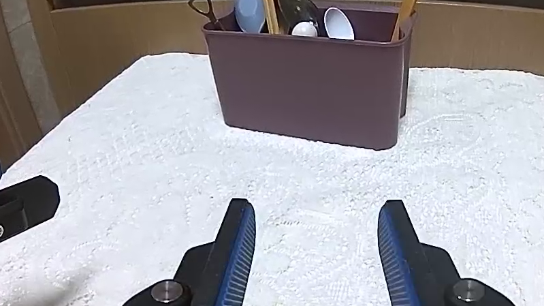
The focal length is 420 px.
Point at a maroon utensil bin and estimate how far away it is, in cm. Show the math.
Position in the image: (308, 88)
Edge pixels: (210, 62), (407, 81)
Span in pixels = sqrt((407 - 210)^2 + (81 - 62)^2) = 198 px
Real span: about 18.1 cm
Depth = focal length * real span / span in pixels = 420 * 18.1 / 198 = 38.4 cm
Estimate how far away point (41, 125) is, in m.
0.679
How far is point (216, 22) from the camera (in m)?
0.392
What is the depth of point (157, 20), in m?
0.571
